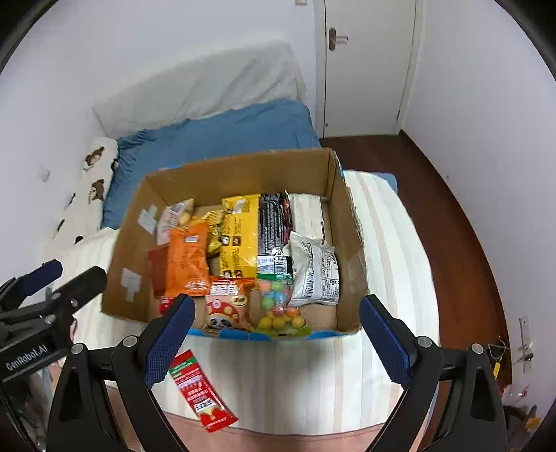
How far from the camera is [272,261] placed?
297 millimetres

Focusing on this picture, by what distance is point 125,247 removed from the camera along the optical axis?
0.282 metres

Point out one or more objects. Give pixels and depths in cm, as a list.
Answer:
- white printed bag (314,271): 25.4 cm

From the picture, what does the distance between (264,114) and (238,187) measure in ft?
3.305

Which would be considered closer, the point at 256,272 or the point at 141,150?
the point at 256,272

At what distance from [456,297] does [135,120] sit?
2.451 metres

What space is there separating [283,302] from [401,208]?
0.896ft

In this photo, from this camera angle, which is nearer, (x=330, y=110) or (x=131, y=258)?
(x=131, y=258)

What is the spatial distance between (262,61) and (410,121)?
1.373 m

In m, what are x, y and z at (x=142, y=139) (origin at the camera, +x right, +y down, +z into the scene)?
(-0.921, -0.616, 1.185)

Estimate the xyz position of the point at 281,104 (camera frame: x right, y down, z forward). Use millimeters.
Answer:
(31, -793, 1212)

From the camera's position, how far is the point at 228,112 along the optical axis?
4.072ft

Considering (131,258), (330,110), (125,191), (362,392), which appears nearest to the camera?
(362,392)

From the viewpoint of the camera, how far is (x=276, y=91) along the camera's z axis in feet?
4.049

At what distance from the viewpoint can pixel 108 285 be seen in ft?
0.758

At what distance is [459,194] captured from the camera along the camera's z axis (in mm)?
1174

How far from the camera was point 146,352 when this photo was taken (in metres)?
0.059

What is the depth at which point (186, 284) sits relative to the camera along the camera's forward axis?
0.275m
